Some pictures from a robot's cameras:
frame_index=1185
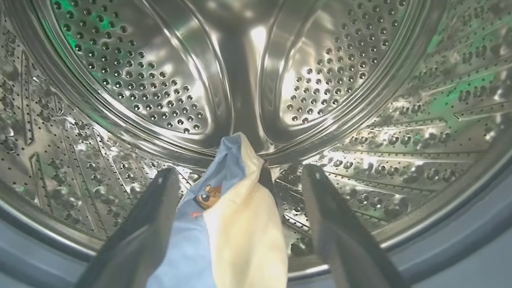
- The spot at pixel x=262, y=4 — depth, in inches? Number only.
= 14.4
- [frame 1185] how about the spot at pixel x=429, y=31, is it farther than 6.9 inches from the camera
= yep
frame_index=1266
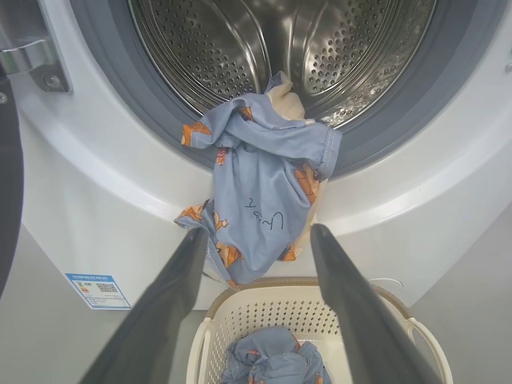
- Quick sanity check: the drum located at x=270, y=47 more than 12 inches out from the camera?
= yep
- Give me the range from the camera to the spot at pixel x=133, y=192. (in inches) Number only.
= 11.5
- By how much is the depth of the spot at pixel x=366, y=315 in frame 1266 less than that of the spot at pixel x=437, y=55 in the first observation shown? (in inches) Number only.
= 11.1
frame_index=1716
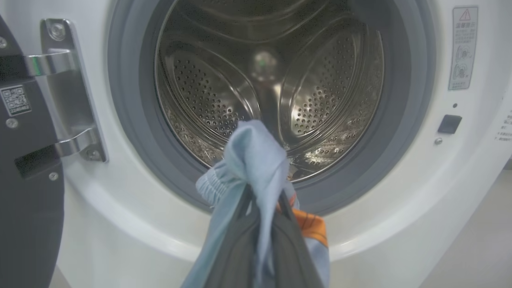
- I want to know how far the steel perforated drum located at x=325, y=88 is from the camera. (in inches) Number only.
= 23.3
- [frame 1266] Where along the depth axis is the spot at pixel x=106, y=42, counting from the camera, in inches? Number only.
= 8.2
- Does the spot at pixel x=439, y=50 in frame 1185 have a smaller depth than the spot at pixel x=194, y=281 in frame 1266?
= nope
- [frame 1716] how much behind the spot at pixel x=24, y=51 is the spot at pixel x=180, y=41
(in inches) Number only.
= 13.3
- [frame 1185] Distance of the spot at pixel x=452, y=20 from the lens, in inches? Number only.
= 13.0
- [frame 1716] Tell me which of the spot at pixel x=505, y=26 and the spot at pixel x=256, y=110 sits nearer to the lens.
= spot at pixel x=505, y=26
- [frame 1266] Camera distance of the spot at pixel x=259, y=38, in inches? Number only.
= 20.7
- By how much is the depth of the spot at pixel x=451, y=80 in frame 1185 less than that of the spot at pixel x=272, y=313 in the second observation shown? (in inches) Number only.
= 3.4
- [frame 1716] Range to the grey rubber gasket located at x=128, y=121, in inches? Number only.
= 9.6
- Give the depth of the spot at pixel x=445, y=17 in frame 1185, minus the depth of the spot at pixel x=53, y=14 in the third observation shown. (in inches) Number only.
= 5.5
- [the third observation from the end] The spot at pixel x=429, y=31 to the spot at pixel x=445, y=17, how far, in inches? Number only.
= 0.9
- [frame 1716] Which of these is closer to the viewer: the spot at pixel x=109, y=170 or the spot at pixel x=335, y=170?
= spot at pixel x=109, y=170
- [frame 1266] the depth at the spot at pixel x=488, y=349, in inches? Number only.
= 17.4
